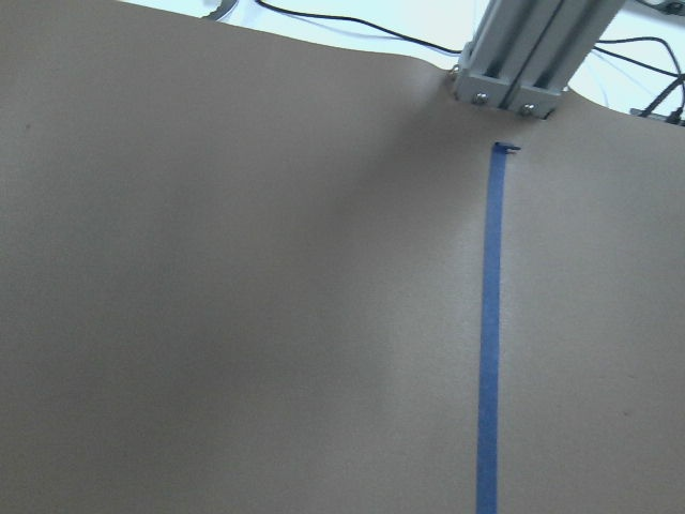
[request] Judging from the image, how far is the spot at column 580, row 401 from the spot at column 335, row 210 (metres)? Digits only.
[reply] 0.165
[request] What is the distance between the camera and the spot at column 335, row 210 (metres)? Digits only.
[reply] 0.288
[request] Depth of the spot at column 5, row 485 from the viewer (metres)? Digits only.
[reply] 0.207
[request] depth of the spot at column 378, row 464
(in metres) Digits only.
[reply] 0.229
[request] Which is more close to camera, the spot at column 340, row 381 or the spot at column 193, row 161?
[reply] spot at column 340, row 381
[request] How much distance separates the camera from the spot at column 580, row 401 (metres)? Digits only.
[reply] 0.255
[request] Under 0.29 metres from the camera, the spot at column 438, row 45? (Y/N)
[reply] N
